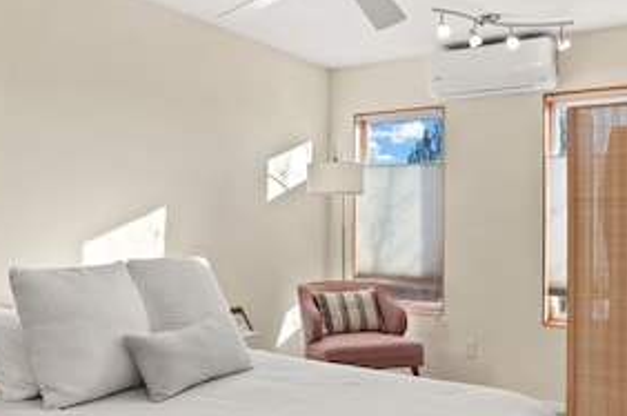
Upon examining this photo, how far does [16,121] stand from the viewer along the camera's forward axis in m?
3.18

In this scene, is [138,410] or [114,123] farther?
[114,123]

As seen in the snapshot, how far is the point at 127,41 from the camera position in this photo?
3.77 m

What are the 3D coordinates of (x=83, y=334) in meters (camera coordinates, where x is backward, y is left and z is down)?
(-2.74, 0.94, 0.52)

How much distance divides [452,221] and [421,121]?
2.69 ft

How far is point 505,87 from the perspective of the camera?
15.1 feet

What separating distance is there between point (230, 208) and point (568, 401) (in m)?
2.35

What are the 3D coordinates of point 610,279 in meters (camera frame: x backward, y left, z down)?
(-3.72, -1.59, 0.38)

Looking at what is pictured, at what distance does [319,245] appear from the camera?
18.0 feet

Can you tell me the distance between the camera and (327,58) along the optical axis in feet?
17.4

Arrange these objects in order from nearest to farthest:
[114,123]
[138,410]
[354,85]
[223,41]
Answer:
[138,410]
[114,123]
[223,41]
[354,85]

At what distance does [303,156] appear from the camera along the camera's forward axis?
5.29m

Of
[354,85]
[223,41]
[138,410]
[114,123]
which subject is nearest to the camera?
[138,410]

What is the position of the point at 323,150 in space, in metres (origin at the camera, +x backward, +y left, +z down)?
(-5.56, -0.07, -0.47)

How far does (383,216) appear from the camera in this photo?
543cm

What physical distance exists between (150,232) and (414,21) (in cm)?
209

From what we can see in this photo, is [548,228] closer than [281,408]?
No

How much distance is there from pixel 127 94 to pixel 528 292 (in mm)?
2927

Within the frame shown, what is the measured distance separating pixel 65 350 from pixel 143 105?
166 cm

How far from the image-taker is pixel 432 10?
4.09 m

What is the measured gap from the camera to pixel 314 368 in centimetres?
329

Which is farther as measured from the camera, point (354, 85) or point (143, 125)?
point (354, 85)

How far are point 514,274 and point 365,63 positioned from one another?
78.8 inches
